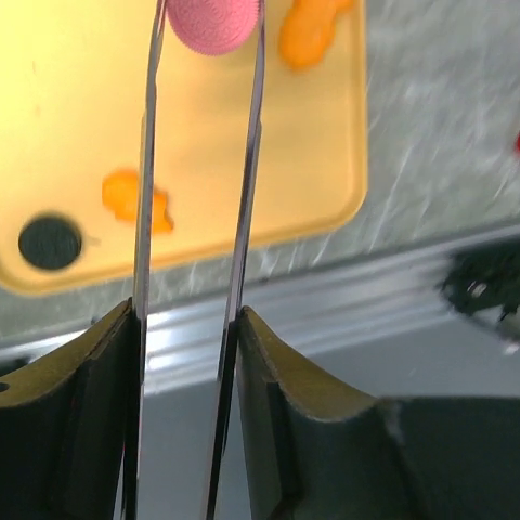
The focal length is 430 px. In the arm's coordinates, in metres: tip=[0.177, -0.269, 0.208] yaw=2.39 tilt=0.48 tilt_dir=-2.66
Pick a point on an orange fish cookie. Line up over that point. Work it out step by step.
Orange fish cookie: pixel (120, 184)
Where the gripper would land: (156, 180)
Gap right in the image ≈ -0.028 m
Gap up in the image ≈ 0.000 m
Image right, in the arm's axes = (cos(yaw), sin(yaw)) = (cos(2.39), sin(2.39)) = (-0.731, 0.683)
Image up, in the arm's axes = (-sin(yaw), cos(yaw)) = (-0.683, -0.731)
Move = gap right × image right + gap up × image up = -0.028 × (-0.731, 0.683) + 0.000 × (-0.683, -0.731) = (0.020, -0.019) m
Target = tip + move = (0.177, -0.269) + (0.020, -0.019) = (0.197, -0.288) m
Distance to move = √(0.020² + (-0.019)²) = 0.028 m
Lined up to begin with (within 0.02 m)? 0.028 ≥ 0.02, so no
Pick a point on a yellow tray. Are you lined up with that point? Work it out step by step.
Yellow tray: pixel (22, 91)
Where the gripper would land: (156, 180)
Gap right in the image ≈ -0.088 m
Gap up in the image ≈ 0.064 m
Image right, in the arm's axes = (cos(yaw), sin(yaw)) = (cos(2.39), sin(2.39)) = (-0.731, 0.683)
Image up, in the arm's axes = (-sin(yaw), cos(yaw)) = (-0.683, -0.731)
Move = gap right × image right + gap up × image up = -0.088 × (-0.731, 0.683) + 0.064 × (-0.683, -0.731) = (0.021, -0.107) m
Target = tip + move = (0.177, -0.269) + (0.021, -0.107) = (0.198, -0.376) m
Distance to move = √(0.021² + (-0.107)²) = 0.109 m
Lined up (within 0.02 m)? 0.109 ≥ 0.02, so no
